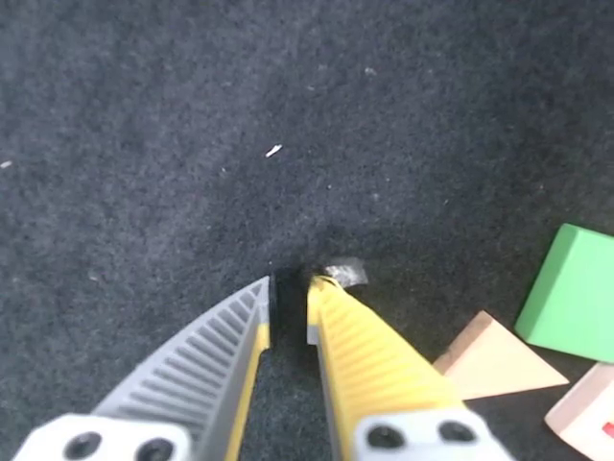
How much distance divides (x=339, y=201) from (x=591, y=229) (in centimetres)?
7.3

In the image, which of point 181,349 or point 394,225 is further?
point 394,225

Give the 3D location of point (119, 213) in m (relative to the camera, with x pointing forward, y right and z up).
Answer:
(0.118, -0.048, 0.003)

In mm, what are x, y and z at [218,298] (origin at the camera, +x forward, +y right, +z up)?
(124, -22, -21)

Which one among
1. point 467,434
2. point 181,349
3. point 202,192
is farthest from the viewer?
point 202,192

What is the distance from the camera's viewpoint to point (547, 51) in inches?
4.41

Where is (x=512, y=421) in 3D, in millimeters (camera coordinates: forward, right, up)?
(142, 70, -64)

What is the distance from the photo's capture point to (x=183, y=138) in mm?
113

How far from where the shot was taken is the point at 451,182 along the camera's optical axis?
0.120m

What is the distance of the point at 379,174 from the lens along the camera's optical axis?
11.8cm

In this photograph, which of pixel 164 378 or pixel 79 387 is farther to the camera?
pixel 79 387

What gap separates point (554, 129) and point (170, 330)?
11.9 centimetres

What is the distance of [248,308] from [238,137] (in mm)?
44

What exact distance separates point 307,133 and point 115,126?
49 mm

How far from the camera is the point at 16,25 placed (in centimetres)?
10.5

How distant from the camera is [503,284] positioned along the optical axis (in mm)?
129

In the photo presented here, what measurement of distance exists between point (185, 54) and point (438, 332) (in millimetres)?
105

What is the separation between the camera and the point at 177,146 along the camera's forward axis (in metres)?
0.113

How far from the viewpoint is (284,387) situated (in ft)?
0.438

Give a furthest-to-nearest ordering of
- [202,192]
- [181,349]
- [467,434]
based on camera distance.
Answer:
[202,192] → [181,349] → [467,434]

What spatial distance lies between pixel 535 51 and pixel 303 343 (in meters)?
0.100

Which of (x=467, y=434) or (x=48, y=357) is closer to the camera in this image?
(x=467, y=434)

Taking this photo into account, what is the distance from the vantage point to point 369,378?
0.288ft
